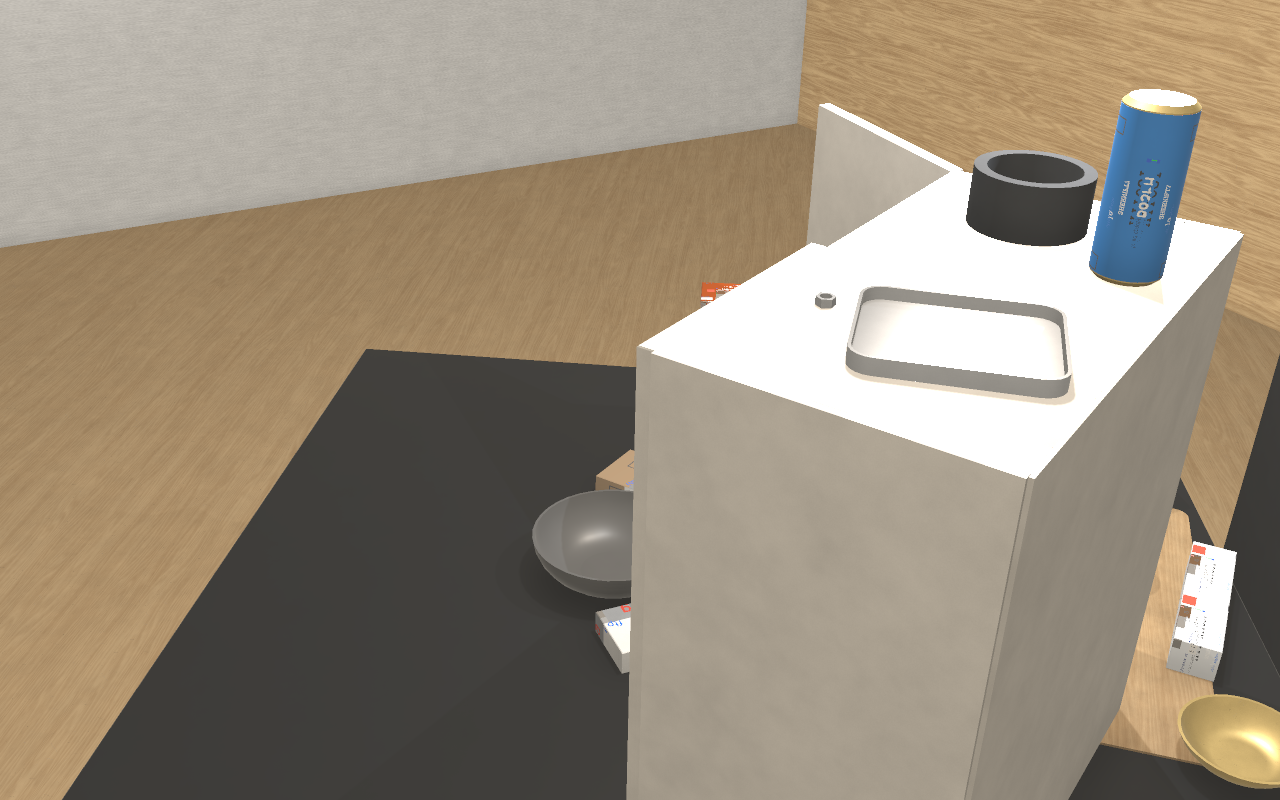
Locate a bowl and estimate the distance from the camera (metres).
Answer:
(1234, 738), 1.242 metres

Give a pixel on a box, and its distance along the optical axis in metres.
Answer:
(1202, 612), 1.358 metres

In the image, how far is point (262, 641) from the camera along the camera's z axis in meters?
1.348

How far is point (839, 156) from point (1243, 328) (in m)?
2.838

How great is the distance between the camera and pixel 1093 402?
2.558 feet

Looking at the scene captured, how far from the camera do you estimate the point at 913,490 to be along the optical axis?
2.446ft

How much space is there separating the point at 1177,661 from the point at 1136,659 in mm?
40

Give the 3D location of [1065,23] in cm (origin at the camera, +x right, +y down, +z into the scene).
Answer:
(137.0, -121.2, 412.1)

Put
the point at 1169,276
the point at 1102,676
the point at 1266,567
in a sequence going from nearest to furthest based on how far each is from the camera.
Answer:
the point at 1169,276 → the point at 1102,676 → the point at 1266,567

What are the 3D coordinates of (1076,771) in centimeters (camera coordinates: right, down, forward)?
(39.7, 33.8, 116.3)

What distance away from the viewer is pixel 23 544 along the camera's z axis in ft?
8.681

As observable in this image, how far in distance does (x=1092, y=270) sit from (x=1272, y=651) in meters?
1.077

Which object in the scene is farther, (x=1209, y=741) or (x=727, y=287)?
(x=727, y=287)

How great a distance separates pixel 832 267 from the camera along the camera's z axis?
0.960 m

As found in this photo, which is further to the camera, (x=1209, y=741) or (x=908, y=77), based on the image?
(x=908, y=77)

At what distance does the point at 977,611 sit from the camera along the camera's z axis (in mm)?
751

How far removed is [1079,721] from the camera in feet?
3.574

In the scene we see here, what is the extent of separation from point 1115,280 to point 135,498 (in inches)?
93.99

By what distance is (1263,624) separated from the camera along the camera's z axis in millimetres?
1809
